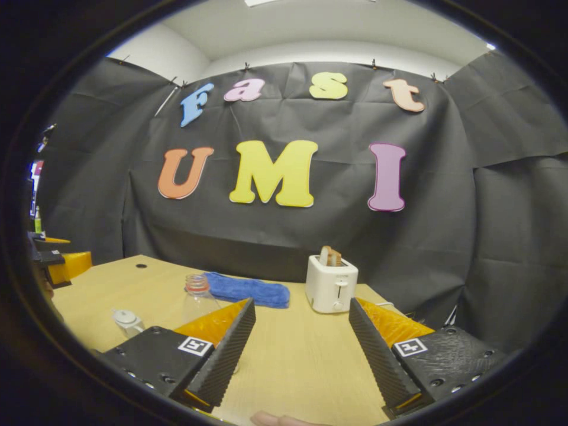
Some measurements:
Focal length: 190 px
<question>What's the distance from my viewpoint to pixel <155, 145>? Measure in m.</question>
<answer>0.969</answer>
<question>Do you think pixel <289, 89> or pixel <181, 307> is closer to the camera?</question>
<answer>pixel <181, 307></answer>
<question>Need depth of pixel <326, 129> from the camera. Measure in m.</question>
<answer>0.736</answer>
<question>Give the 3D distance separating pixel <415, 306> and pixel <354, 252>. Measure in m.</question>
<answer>0.392</answer>
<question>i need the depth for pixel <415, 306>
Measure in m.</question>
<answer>0.549</answer>
